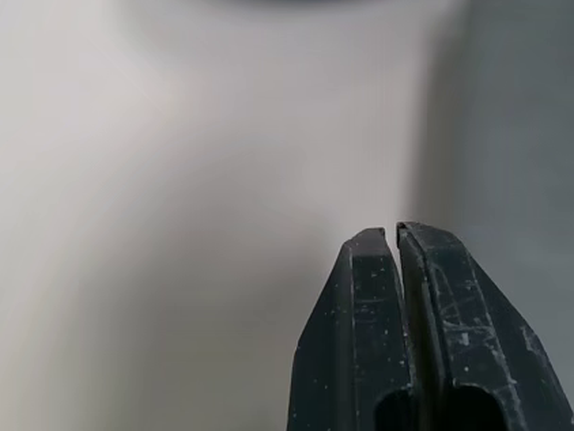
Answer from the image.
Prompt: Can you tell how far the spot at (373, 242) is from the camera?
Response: 85 mm

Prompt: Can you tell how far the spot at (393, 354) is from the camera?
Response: 64 mm

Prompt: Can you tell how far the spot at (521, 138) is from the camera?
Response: 142 mm

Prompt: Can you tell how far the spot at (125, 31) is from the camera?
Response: 247 mm

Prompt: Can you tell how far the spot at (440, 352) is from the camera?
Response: 64 mm

